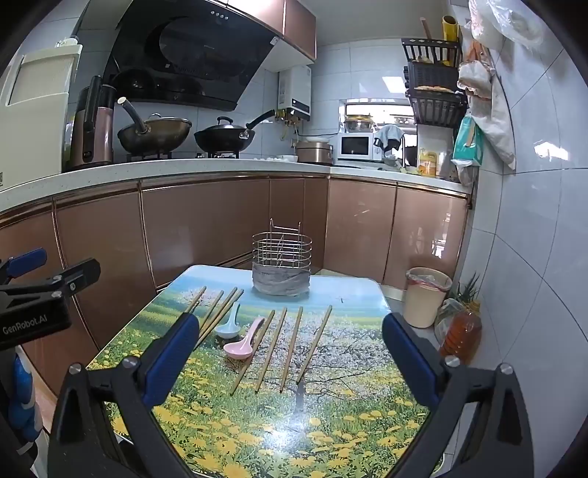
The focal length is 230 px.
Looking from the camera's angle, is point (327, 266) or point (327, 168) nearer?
point (327, 168)

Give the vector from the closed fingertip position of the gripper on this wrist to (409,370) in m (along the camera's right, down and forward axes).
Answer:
(0.048, 0.014, -0.055)

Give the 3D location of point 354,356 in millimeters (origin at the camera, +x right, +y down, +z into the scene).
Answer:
(117, 198, 369)

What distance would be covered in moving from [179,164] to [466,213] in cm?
137.9

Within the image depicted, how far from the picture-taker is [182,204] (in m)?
0.638

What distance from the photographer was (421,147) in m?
1.460

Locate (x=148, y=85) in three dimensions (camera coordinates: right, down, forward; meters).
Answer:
(-0.716, -0.816, 0.742)

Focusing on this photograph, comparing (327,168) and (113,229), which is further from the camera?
(327,168)

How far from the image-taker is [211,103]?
43.43 inches

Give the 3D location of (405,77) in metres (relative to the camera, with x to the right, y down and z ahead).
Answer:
(0.747, -1.109, 1.010)

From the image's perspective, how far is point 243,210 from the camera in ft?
2.850

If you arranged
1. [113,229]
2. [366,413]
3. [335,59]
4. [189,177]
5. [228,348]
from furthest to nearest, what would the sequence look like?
1. [335,59]
2. [189,177]
3. [113,229]
4. [228,348]
5. [366,413]

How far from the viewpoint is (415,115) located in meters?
1.241

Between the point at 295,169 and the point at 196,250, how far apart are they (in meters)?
0.635

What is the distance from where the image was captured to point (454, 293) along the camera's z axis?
961 millimetres

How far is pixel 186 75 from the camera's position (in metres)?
0.830

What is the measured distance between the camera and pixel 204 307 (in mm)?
499

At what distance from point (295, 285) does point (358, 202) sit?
3.226 feet

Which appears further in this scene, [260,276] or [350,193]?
[350,193]

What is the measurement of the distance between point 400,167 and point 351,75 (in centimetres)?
101.5

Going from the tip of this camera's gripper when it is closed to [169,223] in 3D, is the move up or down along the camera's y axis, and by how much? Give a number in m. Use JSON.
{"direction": "up", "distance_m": 0.112}

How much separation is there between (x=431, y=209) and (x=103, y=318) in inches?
61.03

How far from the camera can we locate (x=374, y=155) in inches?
65.14

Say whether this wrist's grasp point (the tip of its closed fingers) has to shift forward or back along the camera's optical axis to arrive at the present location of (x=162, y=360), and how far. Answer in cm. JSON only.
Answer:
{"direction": "back", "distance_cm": 5.9}

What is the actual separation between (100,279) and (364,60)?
2.363m

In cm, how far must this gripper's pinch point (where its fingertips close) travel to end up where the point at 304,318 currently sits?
37.6

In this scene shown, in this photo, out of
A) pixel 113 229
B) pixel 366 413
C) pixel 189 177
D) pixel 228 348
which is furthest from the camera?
pixel 189 177
